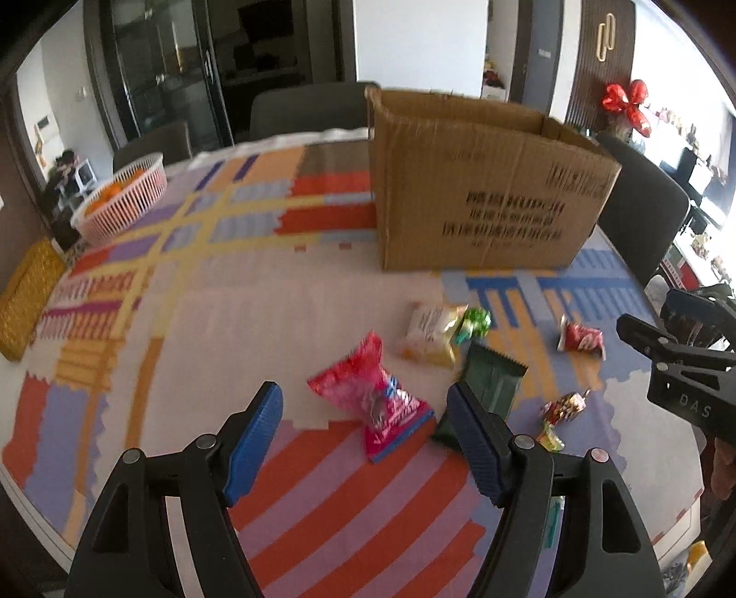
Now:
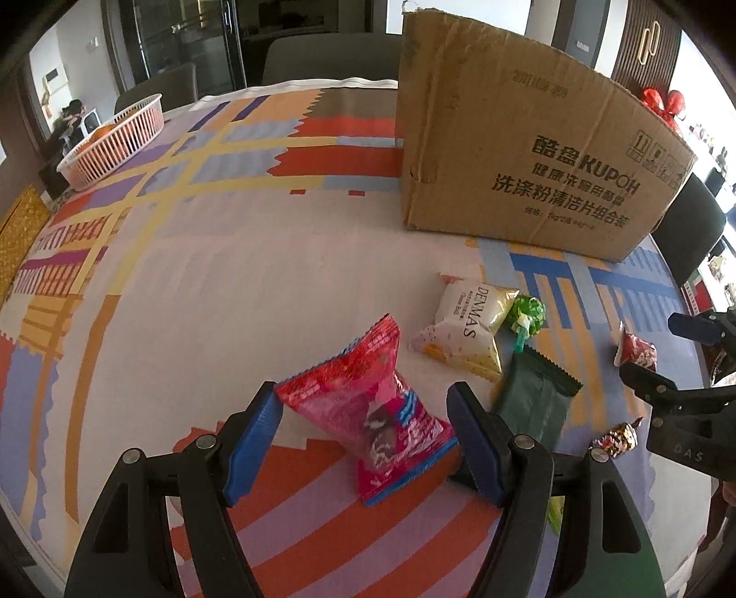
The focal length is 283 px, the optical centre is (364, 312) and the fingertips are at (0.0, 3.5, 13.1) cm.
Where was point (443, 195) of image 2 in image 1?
[407, 244]
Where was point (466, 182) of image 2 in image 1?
[422, 233]
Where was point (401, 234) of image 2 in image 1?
[381, 275]
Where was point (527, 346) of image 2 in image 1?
[478, 344]
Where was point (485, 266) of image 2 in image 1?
[445, 290]
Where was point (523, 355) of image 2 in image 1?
[475, 351]
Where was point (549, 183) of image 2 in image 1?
[484, 222]
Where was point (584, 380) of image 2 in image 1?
[531, 364]
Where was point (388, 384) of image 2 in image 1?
[377, 374]
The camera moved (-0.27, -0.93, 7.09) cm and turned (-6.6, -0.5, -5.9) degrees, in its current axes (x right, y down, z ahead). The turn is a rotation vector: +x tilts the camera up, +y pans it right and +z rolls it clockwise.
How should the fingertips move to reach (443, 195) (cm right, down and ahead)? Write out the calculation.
In image 1: (407, 244)
Lens distortion: too large to triangulate
Depth ≈ 16.1 cm
Right of the camera ≈ 4.9 cm
Down from the camera ≈ -7.3 cm
From the fingertips = (right, down, depth) − fingertips = (4.9, -7.3, 16.1) − (0.0, 3.5, 13.1) = (4.9, -10.8, 3.0) cm
Would closing now pinch that exact spot? no
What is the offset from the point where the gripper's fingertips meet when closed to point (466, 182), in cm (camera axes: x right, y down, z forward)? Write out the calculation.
In image 1: (422, 233)
Lens distortion: too large to triangulate
Depth ≈ 15.0 cm
Right of the camera ≈ 6.2 cm
Down from the camera ≈ -7.9 cm
From the fingertips = (right, down, depth) − fingertips = (6.2, -7.9, 15.0) − (0.0, 3.5, 13.1) = (6.2, -11.4, 1.9) cm
Would closing now pinch that exact spot? no
